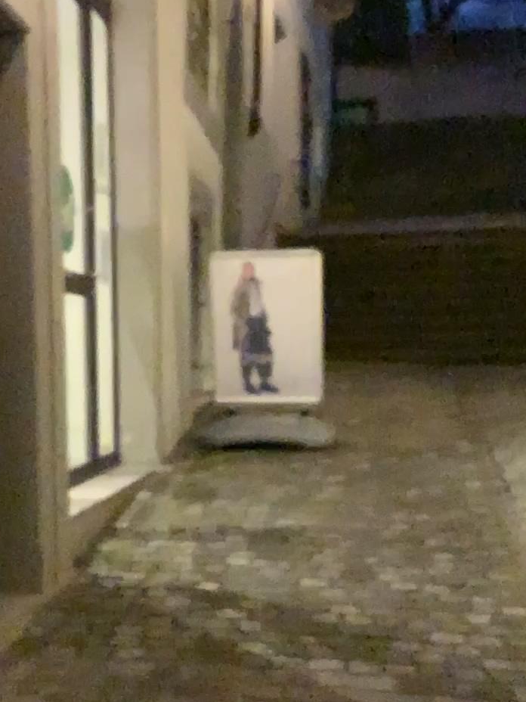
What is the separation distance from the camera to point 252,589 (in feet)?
13.7

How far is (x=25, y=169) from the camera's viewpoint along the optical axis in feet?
13.8

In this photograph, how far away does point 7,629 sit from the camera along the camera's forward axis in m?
3.67

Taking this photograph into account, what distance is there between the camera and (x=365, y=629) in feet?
12.4

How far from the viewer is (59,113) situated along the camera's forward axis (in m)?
4.73

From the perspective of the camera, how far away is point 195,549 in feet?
15.3

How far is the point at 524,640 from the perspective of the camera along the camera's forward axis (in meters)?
3.70

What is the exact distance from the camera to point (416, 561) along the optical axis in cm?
456

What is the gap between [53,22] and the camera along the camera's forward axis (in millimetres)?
4704
